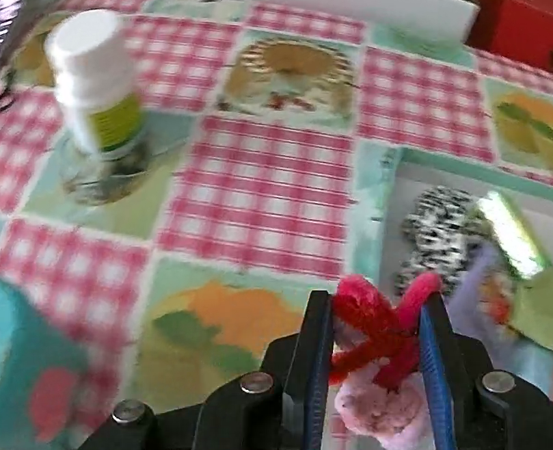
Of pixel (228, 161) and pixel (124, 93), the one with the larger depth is pixel (228, 161).
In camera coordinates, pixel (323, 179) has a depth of 29.9 cm.
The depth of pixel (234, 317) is 24.3 cm.
